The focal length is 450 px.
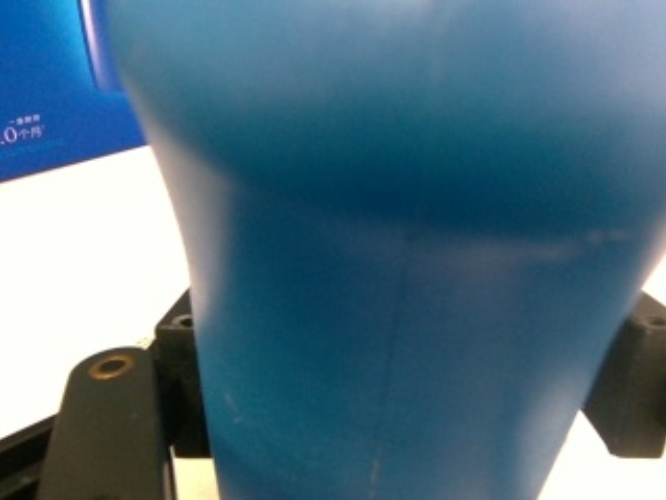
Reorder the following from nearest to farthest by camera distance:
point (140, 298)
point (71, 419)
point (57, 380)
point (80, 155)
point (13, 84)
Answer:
point (71, 419), point (57, 380), point (140, 298), point (13, 84), point (80, 155)

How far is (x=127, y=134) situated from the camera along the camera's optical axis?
0.36 m

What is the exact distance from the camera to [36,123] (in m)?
0.32

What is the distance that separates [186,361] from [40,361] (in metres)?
0.16

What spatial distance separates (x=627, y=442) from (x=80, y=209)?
0.31m

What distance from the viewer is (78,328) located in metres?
0.21

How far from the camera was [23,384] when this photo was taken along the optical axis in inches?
7.44

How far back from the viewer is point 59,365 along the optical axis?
197 mm

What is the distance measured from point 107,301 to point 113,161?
160 millimetres

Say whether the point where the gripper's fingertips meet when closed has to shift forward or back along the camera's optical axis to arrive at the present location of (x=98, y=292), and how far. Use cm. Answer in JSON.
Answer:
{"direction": "forward", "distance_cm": 12.2}

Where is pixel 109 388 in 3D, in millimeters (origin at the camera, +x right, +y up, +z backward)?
(-31, -20, -65)

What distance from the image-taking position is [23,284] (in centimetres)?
23.7

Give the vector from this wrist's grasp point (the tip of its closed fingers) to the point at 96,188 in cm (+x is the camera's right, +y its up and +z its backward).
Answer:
(-17.5, 4.8, -20.5)

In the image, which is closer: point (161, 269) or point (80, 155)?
point (161, 269)

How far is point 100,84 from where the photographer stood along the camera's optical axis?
331mm

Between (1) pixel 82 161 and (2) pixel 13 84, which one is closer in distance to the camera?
(2) pixel 13 84

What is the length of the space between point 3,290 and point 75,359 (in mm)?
68

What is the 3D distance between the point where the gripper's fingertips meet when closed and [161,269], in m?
0.17

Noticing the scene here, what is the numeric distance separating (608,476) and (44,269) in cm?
27.8

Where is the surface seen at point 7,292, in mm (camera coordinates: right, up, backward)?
(-161, -21, -232)

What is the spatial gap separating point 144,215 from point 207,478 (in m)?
0.18

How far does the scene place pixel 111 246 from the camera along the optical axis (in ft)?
0.87

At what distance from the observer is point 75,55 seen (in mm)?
311

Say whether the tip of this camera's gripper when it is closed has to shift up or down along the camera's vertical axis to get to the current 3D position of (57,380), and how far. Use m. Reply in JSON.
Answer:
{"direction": "down", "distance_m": 0.047}

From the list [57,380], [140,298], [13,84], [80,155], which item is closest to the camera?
[57,380]

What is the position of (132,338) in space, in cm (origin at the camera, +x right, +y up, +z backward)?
(-9.1, -4.0, -21.0)
